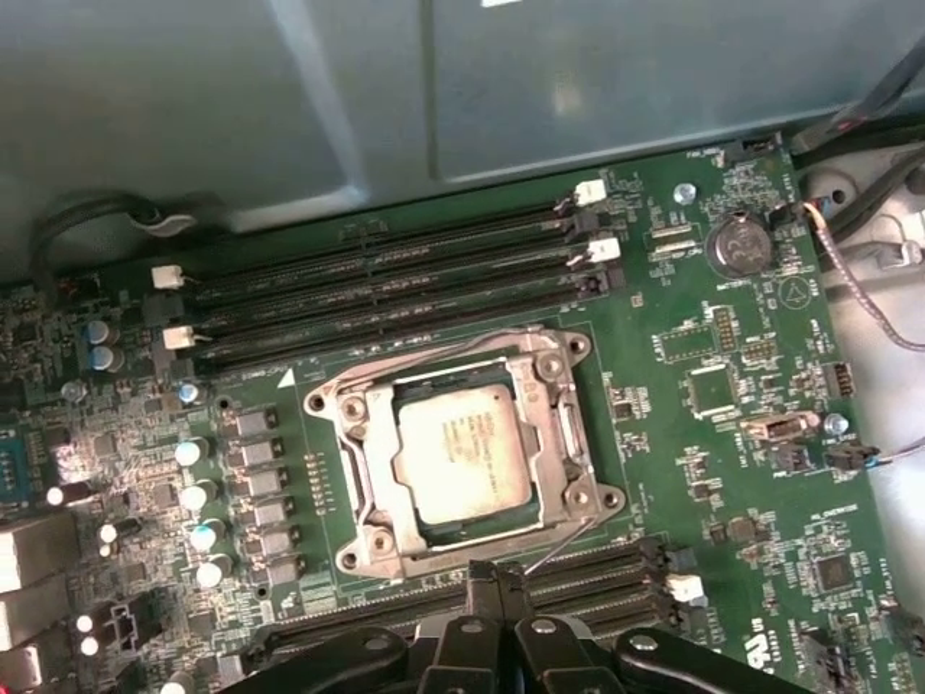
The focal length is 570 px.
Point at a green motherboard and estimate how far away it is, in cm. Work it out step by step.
Position in the image: (654, 285)
Endpoints: (83, 556), (853, 410)
Apparent size = √((853 − 83)² + (556 − 410)²) = 784 px
Actual size ≈ 27.9 cm
Depth = focal length × actual size / apparent size = 570 × 27.9 / 784 = 20.3 cm
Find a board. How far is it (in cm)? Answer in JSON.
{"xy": [701, 353], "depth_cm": 20.7}
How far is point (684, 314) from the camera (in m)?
0.21
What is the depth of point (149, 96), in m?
0.12
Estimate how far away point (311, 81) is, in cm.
12.5
